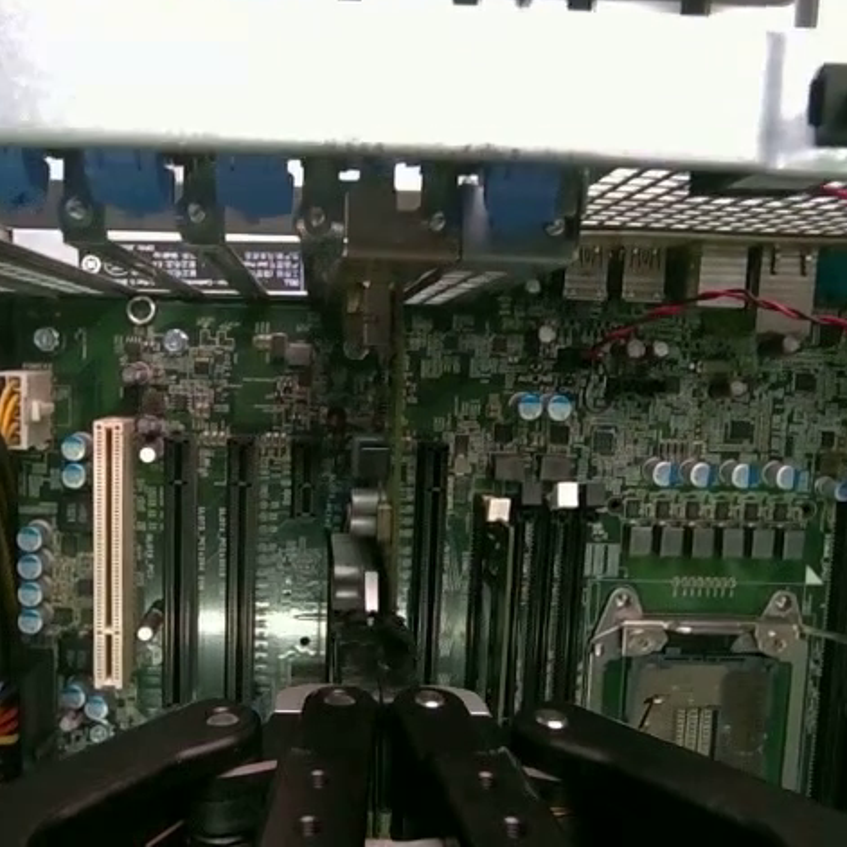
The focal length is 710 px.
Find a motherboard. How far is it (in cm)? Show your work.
Location: (596, 509)
Edge pixels: (20, 486), (832, 526)
Apparent size = √((832 − 20)² + (526 − 486)²) = 813 px
Actual size ≈ 27.3 cm
Depth = focal length × actual size / apparent size = 710 × 27.3 / 813 = 23.8 cm
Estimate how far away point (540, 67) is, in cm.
7.9
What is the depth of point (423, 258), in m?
0.123
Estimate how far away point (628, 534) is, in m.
0.236
